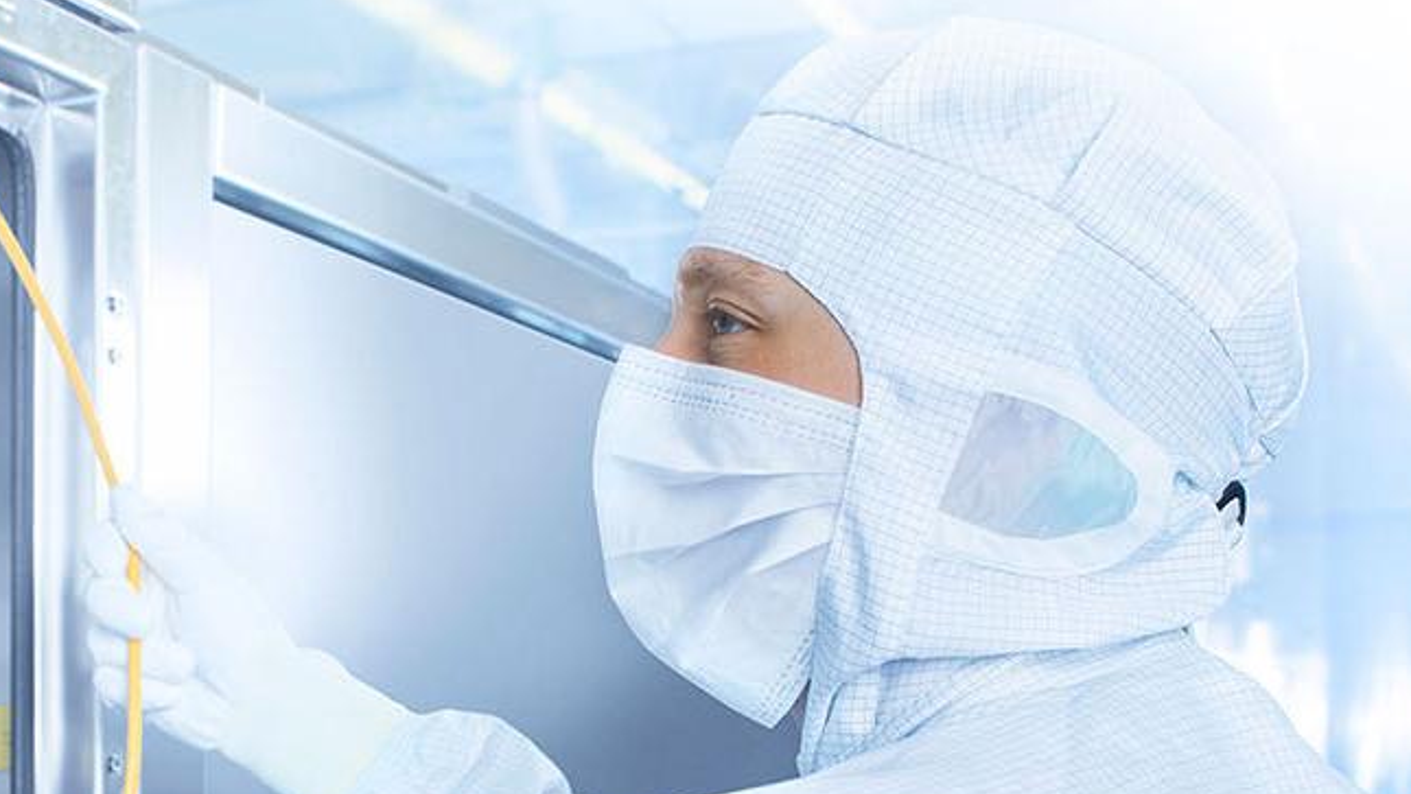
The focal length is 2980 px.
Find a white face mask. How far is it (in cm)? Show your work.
Position in the image: (720, 521)
Edges: (692, 364), (758, 725)
Span in pixels = √((758 − 692)² + (725 − 364)²) = 367 px
True span ≈ 15.4 cm
Depth = focal length × true span ÷ span in pixels = 2980 × 15.4 ÷ 367 = 125.0 cm
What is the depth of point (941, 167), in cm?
116.6
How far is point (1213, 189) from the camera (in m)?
1.153
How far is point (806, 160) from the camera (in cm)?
120.1
